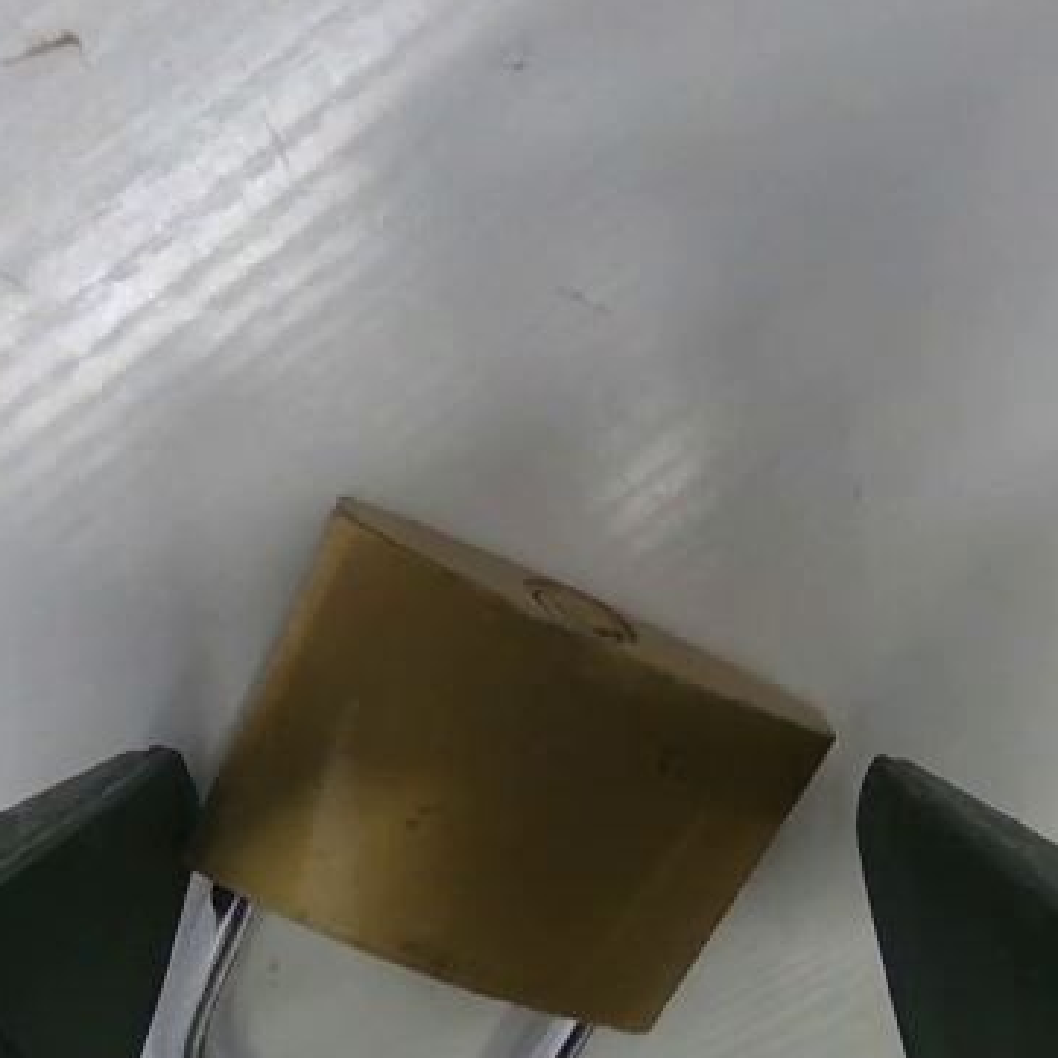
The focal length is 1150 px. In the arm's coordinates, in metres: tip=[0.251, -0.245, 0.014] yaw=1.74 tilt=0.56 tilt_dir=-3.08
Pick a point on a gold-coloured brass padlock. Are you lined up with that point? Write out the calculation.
Gold-coloured brass padlock: at (498, 784)
Spot straight below the gripper: (524, 772)
Error right in the picture: about -0.004 m
Error up in the picture: about 0.003 m
Picture right, in the arm's axes = (cos(yaw), sin(yaw)) = (cos(1.74), sin(1.74)) = (-0.168, 0.986)
Picture up, in the arm's axes = (-sin(yaw), cos(yaw)) = (-0.986, -0.168)
Move = error right * picture right + error up * picture up = -0.004 * (-0.168, 0.986) + 0.003 * (-0.986, -0.168) = (-0.002, -0.004) m
Target = tip + move = (0.251, -0.245) + (-0.002, -0.004) = (0.249, -0.249) m
Length of the move = sqrt((-0.002)^2 + (-0.004)^2) = 0.004 m
Lined up (within 0.02 m)? 0.004 < 0.02, so yes
